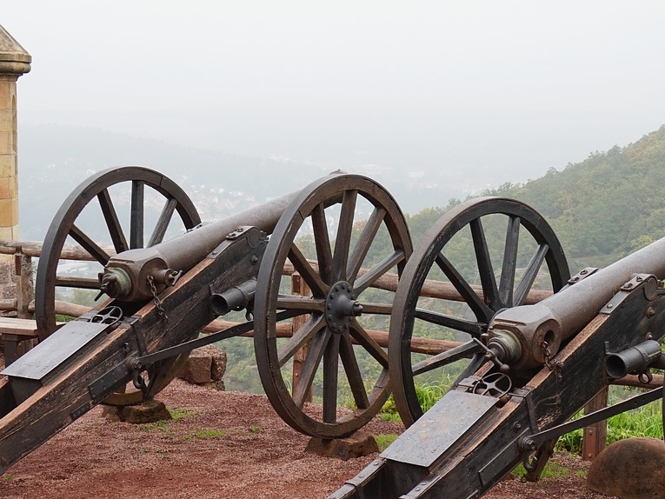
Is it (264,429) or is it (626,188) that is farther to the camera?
(626,188)

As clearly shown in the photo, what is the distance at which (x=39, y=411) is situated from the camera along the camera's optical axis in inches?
185

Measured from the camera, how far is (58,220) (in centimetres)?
551

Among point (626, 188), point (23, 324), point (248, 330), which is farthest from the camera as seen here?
point (626, 188)

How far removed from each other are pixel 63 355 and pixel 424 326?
14.5 meters

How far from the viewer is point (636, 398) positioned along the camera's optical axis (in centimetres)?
421

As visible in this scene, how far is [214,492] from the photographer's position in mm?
4839

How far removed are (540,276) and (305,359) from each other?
19969 millimetres

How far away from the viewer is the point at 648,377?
15.4ft

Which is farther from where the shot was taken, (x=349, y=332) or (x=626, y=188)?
(x=626, y=188)

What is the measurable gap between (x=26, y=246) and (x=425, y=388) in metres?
2.61

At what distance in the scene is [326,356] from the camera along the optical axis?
5.36m

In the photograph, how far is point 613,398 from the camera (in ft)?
52.3

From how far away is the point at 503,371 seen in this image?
159 inches

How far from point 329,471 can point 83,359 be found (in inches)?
45.1

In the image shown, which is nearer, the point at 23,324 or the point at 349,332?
the point at 349,332

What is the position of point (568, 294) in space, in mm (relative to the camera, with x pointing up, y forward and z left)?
(-156, 4190, -821)

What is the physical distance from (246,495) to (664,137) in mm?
26949

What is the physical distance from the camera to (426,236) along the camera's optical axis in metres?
4.67

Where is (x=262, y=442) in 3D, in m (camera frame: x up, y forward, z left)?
(-0.92, 5.70, 0.33)

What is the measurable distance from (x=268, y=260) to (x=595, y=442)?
174 centimetres

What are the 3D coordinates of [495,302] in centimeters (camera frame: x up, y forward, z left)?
(-23, 508, -69)

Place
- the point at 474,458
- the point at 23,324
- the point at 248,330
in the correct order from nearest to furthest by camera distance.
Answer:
1. the point at 474,458
2. the point at 248,330
3. the point at 23,324
